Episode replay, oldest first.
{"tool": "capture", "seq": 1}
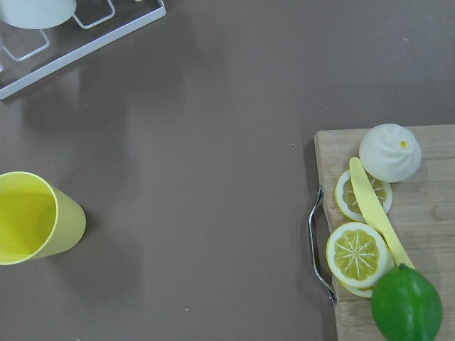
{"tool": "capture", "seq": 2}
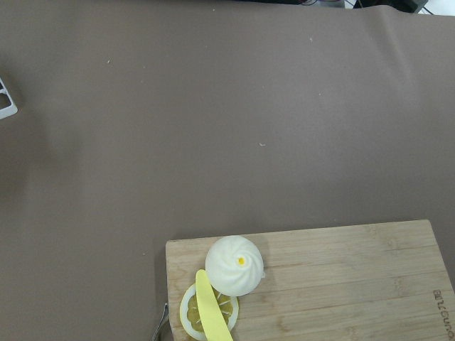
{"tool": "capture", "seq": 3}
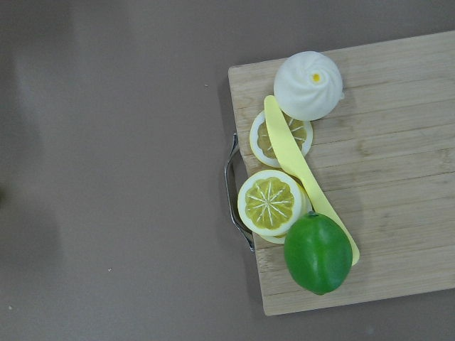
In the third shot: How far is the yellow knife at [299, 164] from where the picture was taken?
About 0.297 m

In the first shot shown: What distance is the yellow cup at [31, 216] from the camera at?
About 0.342 m

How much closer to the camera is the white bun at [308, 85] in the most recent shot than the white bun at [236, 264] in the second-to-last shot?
0.043 m

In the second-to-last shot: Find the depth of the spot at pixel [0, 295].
About 0.314 m

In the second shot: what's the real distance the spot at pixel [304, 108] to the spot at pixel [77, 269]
About 0.349 m

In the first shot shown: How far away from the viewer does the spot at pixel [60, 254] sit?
About 0.354 m

